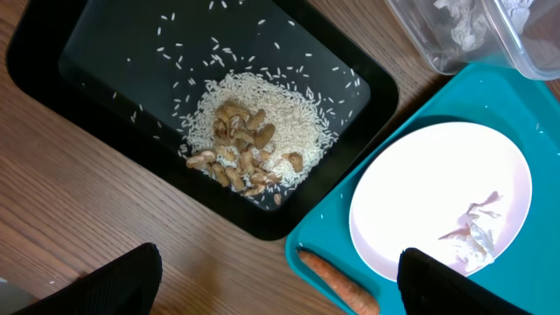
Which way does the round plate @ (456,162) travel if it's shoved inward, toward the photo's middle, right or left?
Left.
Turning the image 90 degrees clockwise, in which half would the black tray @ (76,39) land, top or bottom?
Top.
